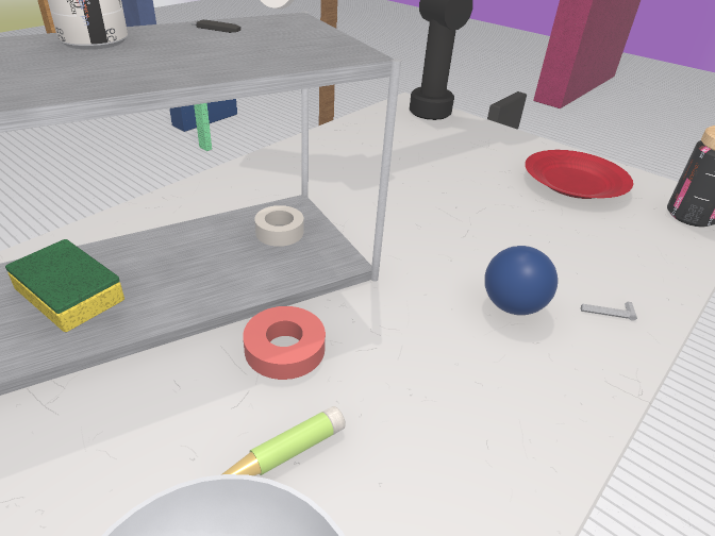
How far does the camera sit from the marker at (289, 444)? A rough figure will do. 0.38 m.
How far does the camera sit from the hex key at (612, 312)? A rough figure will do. 0.54 m.
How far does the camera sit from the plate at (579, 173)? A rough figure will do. 0.78 m.
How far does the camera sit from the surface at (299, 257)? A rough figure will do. 0.57 m.
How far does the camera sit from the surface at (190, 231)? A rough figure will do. 0.59 m.
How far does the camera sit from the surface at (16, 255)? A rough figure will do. 0.56 m.
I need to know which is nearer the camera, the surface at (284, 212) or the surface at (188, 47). The surface at (188, 47).
